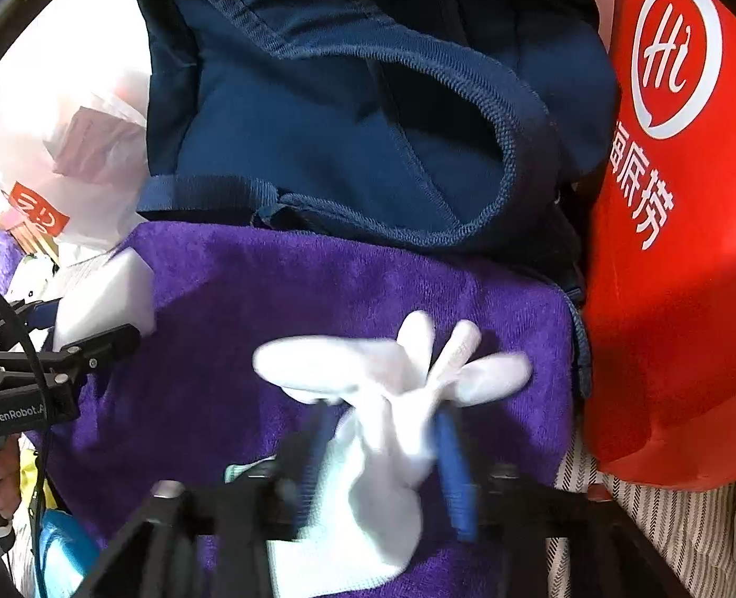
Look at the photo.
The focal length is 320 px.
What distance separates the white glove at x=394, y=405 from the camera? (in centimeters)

The camera is 11.2 cm from the white glove at x=394, y=405.

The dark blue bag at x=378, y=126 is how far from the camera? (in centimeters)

Roughly 18.8 cm from the viewpoint.

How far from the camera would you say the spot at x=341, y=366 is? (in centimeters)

That's 11.9 cm.

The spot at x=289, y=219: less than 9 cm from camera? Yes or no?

No

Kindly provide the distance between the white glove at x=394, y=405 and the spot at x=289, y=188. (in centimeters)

~15.8 cm

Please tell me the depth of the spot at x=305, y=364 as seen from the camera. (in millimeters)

121 mm from the camera.

